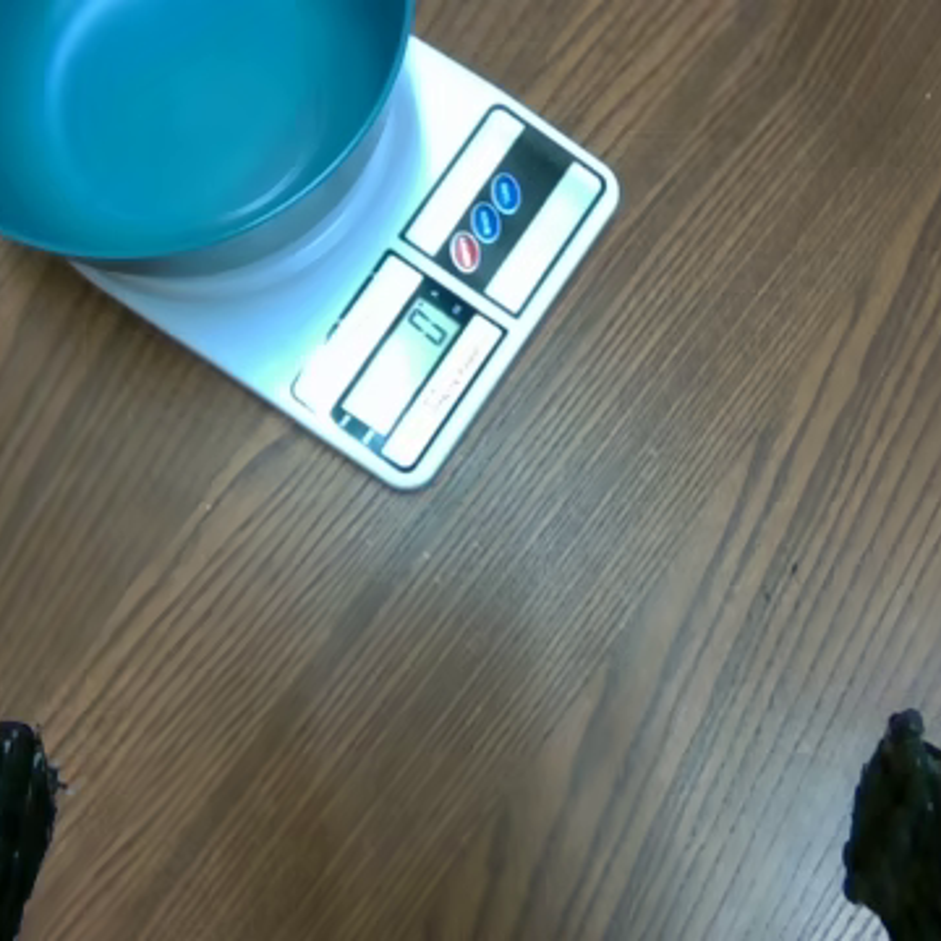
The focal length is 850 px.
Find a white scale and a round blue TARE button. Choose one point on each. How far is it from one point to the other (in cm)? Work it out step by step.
White scale: at (372, 325), depth ~ 31.9 cm
Round blue TARE button: at (482, 220), depth ~ 32.7 cm
Gap in the image plane ~ 5.9 cm
Depth gap = 32.7 - 31.9 = 0.8 cm
Distance = sqrt(gap in the image plane**2 + depth gap**2) = sqrt(5.9**2 + 0.8**2) = 6.0 cm
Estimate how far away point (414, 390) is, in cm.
32.0
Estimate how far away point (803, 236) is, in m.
0.348
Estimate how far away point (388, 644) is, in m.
0.325
